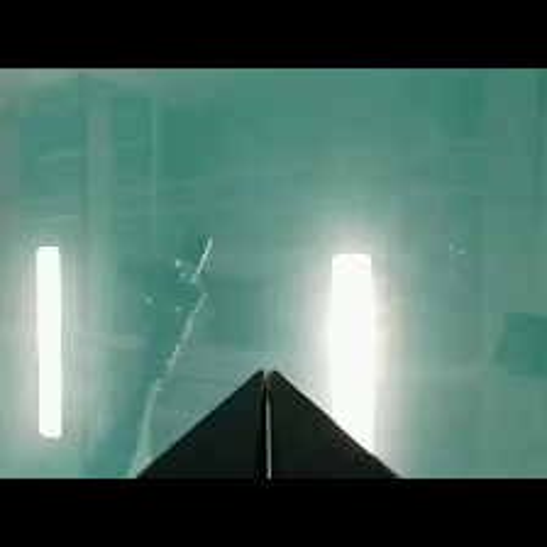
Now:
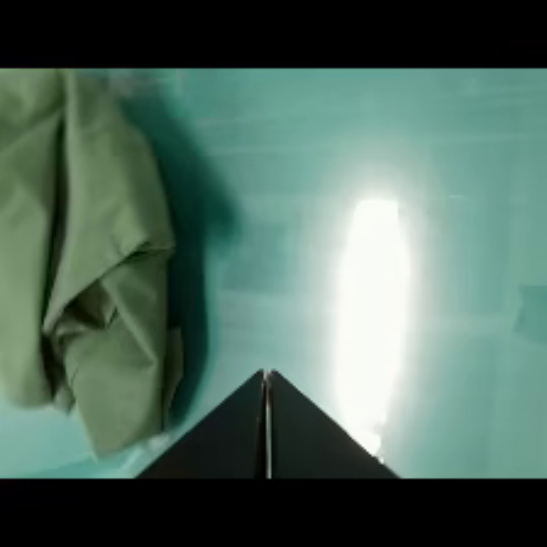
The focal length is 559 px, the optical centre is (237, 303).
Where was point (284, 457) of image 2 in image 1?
on the gripper
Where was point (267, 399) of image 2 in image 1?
on the gripper
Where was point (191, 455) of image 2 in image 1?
on the gripper
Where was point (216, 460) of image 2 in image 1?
on the gripper
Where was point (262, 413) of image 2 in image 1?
on the gripper
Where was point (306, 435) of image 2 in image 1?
on the gripper
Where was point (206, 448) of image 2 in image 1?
on the gripper
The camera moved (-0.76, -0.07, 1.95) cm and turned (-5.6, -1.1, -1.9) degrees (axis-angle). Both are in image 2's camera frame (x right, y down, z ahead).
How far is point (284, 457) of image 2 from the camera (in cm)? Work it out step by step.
Same point in image 1: it moves with the camera, so can't triangulate
Depth by eye ≈ 12.0 cm
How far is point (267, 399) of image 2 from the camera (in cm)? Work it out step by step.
Same point in image 1: it moves with the camera, so can't triangulate
Depth by eye ≈ 14.6 cm
